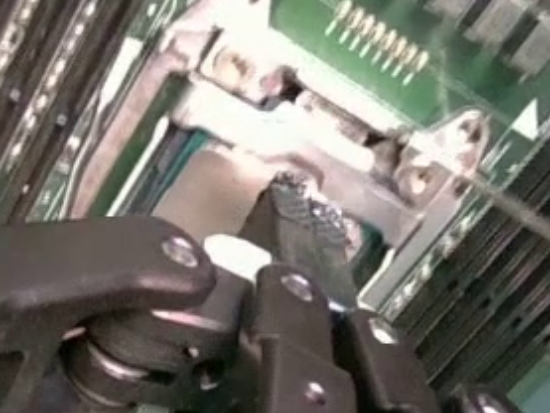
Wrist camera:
Prompt: Give me the depth of point (354,183). Answer in cm. No need to be exact. Leave out the unit.
Response: 17

Prompt: Tell me if point (455,298) is beyond 8 cm from the camera.
Response: yes

Prompt: Please tell me the depth of point (175,171) as seen from the camera. Answer in cm. No need to be exact. Leave out the unit.
Response: 16

Prompt: What distance is point (394,139) from the camera at? Answer in cm. No need to be exact. Leave out the unit.
Response: 17

Prompt: what is distance of point (306,56) to the camera
Answer in cm. No need to be exact. Leave out the unit.
Response: 16

Prompt: what is the distance from camera to point (429,312) minus the distance to point (44,126)
Answer in cm. No need to be exact. Leave out the unit.
Response: 3

Prompt: Can you estimate how far point (175,171) is from point (394,139)? Answer in cm. No need to be exact. Leave out the unit.
Response: 5

